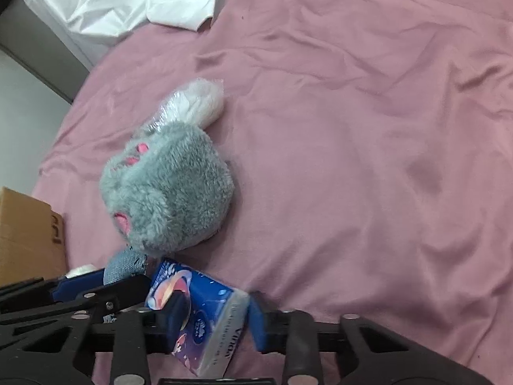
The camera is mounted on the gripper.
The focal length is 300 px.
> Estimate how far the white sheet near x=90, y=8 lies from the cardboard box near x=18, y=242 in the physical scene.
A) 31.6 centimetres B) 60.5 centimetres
B
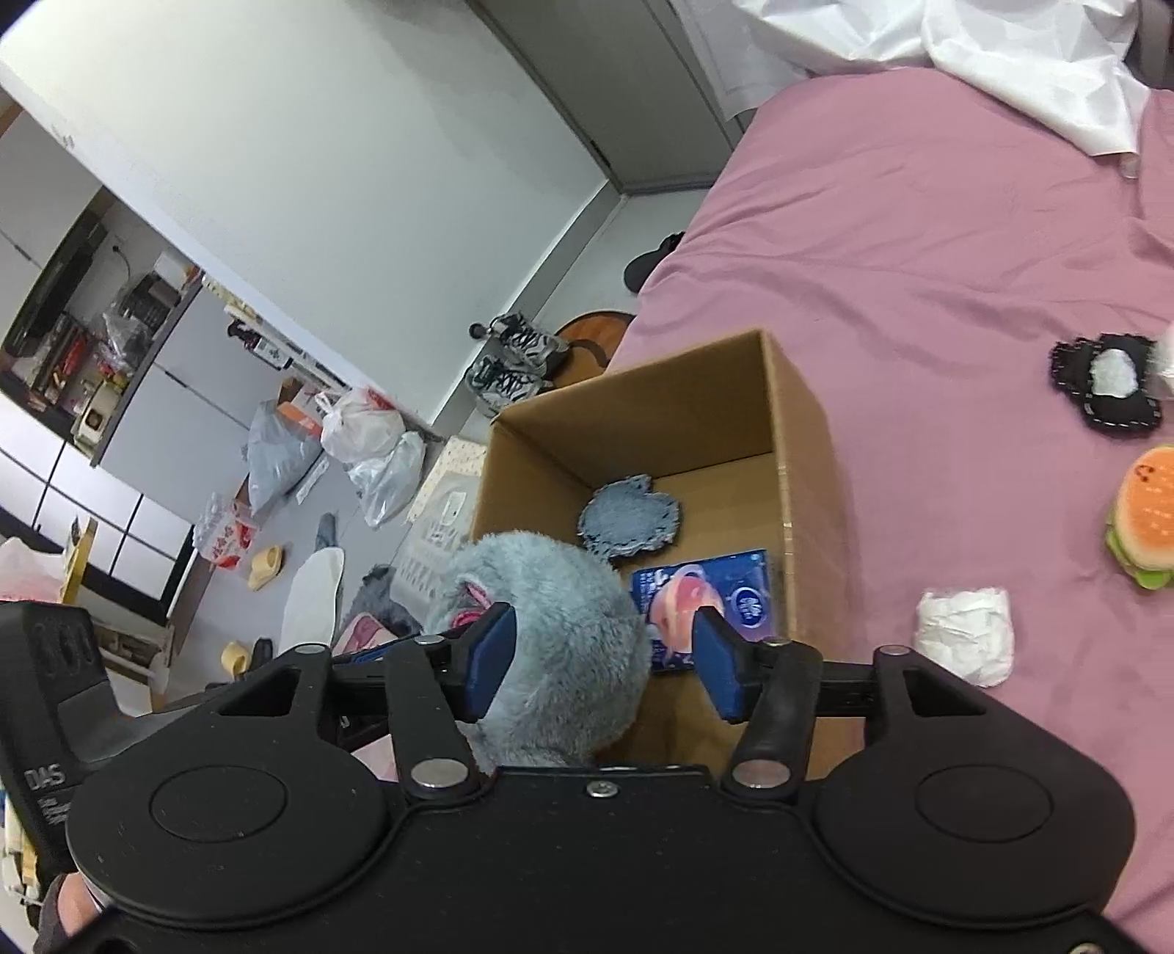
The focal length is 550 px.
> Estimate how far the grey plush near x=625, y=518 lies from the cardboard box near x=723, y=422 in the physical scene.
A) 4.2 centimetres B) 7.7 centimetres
B
